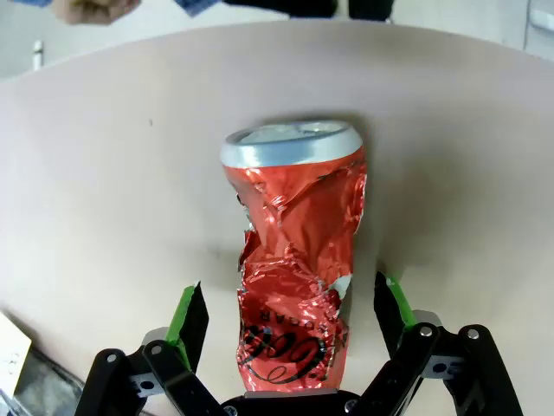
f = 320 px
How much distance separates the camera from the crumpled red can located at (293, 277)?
About 10.6 cm from the camera.
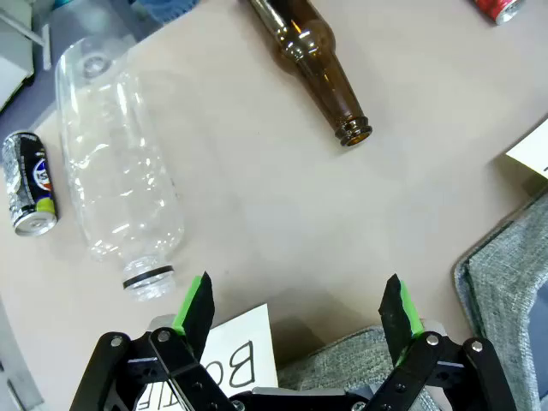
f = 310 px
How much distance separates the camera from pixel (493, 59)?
About 23.0 cm from the camera.
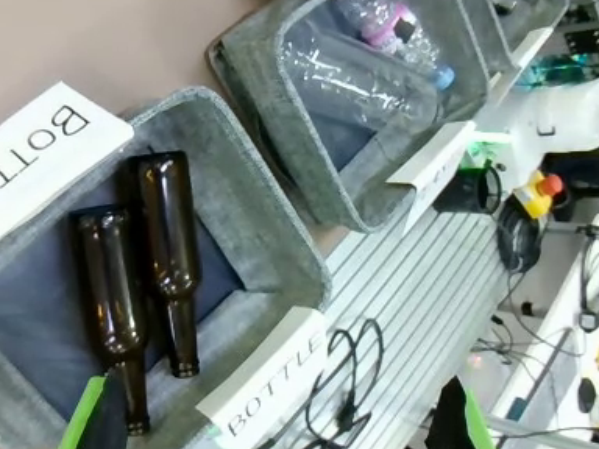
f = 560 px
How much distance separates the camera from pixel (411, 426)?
About 88.0 cm from the camera.
